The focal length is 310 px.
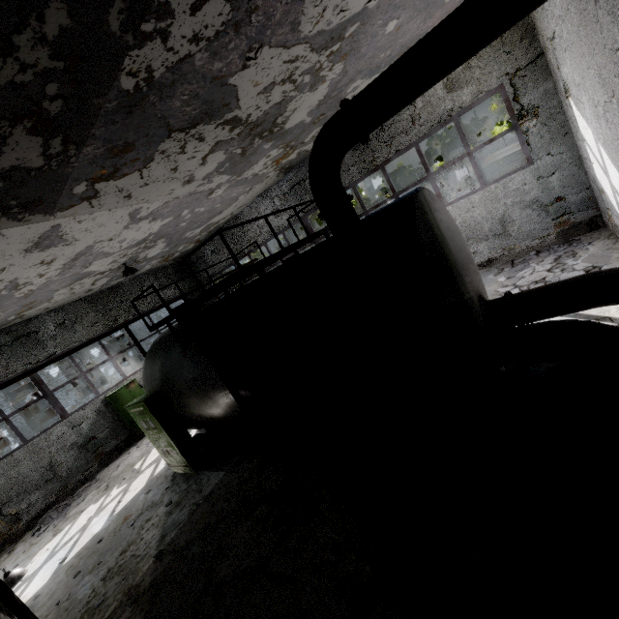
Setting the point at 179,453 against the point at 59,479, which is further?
the point at 59,479

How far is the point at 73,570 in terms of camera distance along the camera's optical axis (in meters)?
7.24

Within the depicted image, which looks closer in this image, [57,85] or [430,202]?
[57,85]

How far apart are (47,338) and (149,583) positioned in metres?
11.7

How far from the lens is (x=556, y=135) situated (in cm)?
882

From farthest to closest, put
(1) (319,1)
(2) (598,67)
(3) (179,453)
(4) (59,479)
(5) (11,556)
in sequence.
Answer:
(4) (59,479), (5) (11,556), (3) (179,453), (2) (598,67), (1) (319,1)

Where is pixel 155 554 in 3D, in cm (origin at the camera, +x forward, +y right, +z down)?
(618, -308, 490)

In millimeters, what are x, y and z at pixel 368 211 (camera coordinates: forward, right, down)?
(12320, 2329, -3908)

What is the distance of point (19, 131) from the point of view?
4.02 metres

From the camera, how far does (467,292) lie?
5305 millimetres

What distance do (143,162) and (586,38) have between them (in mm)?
8214

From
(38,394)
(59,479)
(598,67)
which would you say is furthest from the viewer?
(38,394)

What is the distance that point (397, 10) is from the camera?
608cm

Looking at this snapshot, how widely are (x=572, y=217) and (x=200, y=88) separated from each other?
1073 cm

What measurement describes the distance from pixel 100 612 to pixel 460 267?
894cm

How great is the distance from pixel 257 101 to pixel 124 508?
11065 millimetres

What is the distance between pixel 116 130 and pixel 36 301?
31.3ft

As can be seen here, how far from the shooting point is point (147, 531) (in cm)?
712

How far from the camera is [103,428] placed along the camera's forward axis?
44.5 ft

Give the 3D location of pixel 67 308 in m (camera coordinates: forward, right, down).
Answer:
(13.88, -10.87, -0.07)

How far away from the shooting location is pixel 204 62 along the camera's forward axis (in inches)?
182

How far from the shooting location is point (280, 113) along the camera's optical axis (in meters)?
7.58

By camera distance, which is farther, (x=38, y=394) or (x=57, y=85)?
(x=38, y=394)
